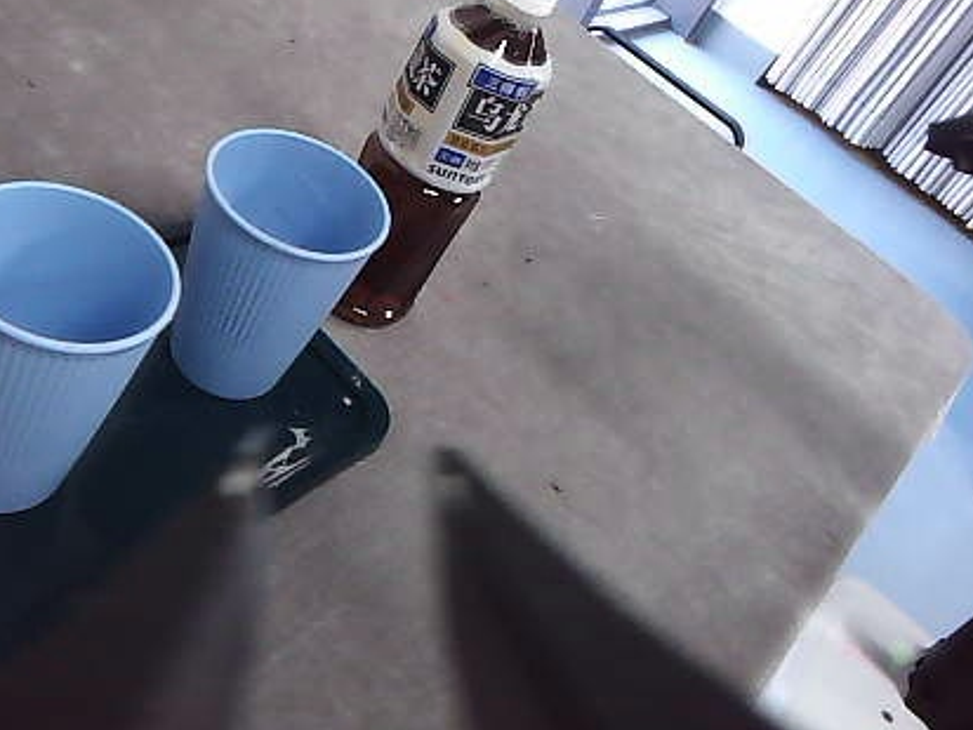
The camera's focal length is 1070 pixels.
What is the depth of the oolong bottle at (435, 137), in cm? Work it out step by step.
Actual span ≈ 6.2 cm
Opposite edges: (384, 109), (493, 169)
Span in pixels = √((493 - 384)² + (169 - 109)²) = 124 px
Depth = focal length · actual span / span in pixels = 1070 · 6.2 / 124 = 53.5 cm
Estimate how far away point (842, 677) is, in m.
0.535
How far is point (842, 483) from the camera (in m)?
0.658
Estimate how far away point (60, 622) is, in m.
0.392
